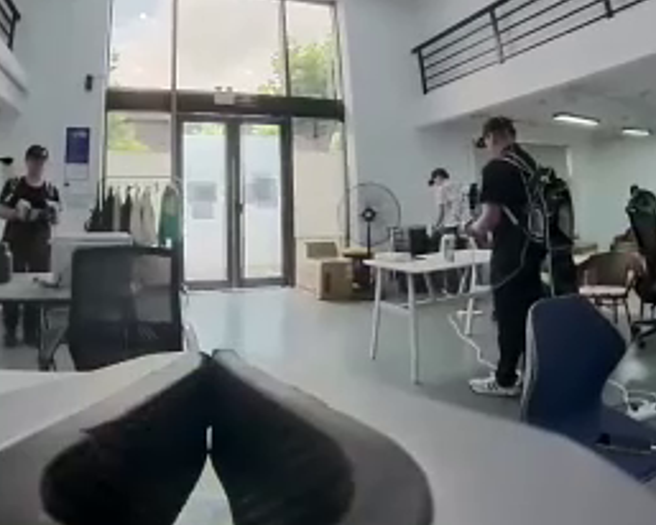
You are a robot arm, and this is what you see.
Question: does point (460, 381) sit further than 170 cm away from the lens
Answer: yep

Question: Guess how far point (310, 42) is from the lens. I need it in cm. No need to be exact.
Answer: Its depth is about 596 cm.

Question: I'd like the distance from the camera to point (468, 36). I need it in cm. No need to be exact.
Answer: 539 cm from the camera.

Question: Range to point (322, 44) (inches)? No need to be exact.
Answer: Depth: 239 in.

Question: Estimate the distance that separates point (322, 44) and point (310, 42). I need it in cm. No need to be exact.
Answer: roughly 25 cm

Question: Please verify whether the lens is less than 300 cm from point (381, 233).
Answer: nope

